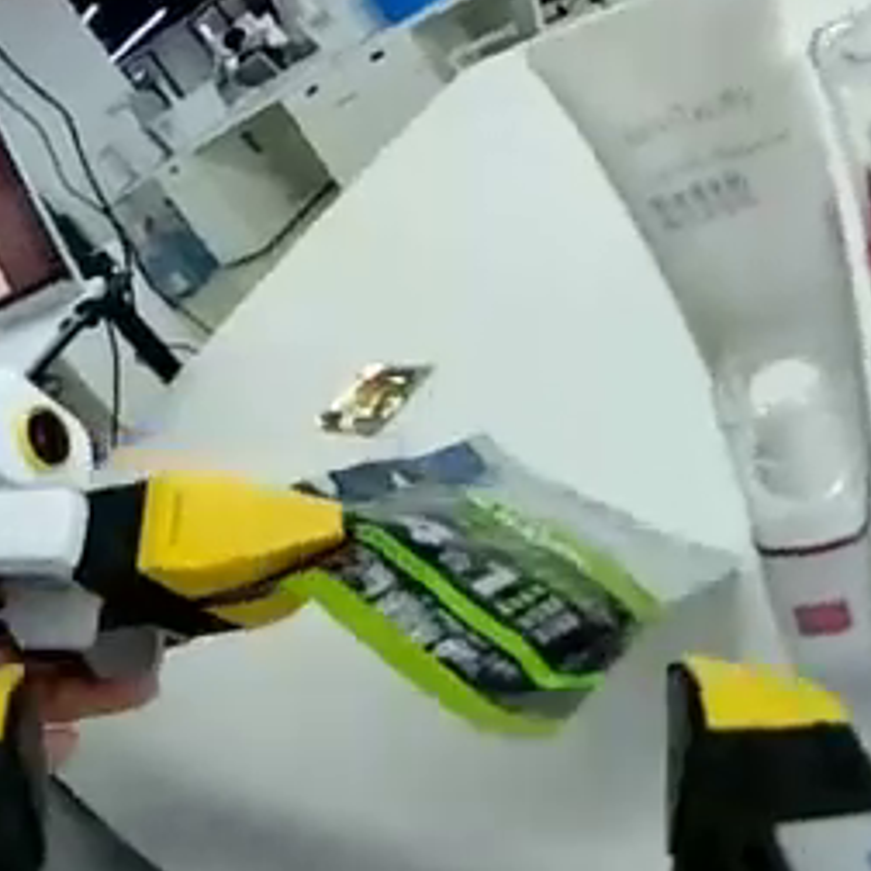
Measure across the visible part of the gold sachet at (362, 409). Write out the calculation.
Real size ~ 6.8 cm
Edges: (337, 434), (408, 364)
Size in the image = sqrt((408 - 337)**2 + (434 - 364)**2) = 100 px
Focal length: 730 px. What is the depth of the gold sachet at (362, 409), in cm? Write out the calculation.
Distance from the camera = focal length * real size / size in the image = 730 * 6.8 / 100 = 49.6 cm
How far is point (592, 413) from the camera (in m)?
0.34
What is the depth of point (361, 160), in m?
3.07
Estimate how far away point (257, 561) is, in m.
0.16
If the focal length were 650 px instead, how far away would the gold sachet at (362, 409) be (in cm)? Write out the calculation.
Distance from the camera = focal length * real size / size in the image = 650 * 6.8 / 100 = 44.2 cm
